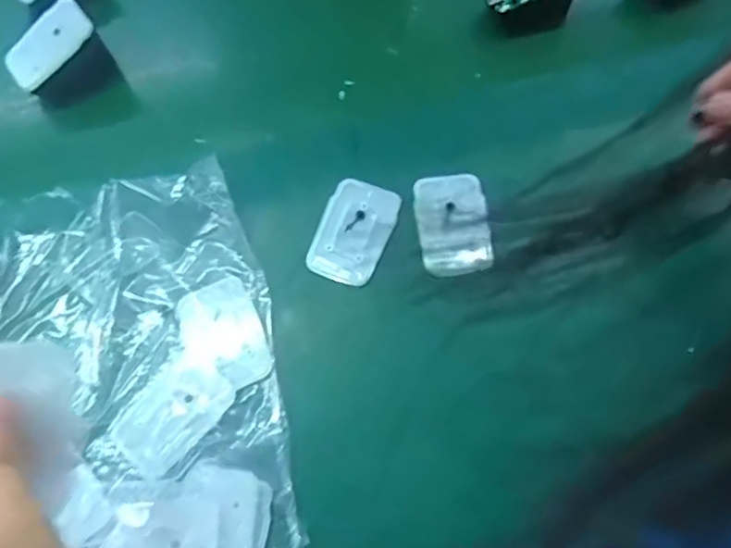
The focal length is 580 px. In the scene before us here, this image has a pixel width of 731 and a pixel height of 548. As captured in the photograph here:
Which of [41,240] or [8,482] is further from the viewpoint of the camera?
[41,240]

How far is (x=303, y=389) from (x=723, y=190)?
304 mm

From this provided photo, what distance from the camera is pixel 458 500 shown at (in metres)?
0.324

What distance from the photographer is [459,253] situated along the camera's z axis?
1.199 ft

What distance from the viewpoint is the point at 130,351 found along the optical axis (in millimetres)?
352

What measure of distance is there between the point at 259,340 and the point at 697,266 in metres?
0.279

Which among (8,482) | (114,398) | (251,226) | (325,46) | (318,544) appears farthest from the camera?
(325,46)

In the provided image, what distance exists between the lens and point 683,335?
34.7 centimetres

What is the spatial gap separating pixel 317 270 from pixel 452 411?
120 mm

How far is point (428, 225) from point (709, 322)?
7.01 inches

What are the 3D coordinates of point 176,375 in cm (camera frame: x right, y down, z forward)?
(-11.4, 6.1, 34.7)

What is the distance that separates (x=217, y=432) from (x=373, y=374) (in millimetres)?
96

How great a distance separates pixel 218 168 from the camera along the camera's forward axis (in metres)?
0.371

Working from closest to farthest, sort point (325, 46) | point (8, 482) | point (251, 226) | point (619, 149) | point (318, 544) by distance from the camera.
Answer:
point (8, 482) → point (318, 544) → point (251, 226) → point (619, 149) → point (325, 46)

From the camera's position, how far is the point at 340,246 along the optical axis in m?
0.374

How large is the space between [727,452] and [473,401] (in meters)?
0.135

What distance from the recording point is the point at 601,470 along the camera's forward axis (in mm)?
319

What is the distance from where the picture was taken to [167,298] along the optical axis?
0.364 meters

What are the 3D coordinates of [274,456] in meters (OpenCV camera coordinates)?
(-0.052, 0.104, 0.328)

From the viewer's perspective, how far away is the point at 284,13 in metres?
0.806

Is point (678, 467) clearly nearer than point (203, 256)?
Yes

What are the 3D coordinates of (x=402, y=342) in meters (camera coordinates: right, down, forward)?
(0.023, 0.042, 0.357)
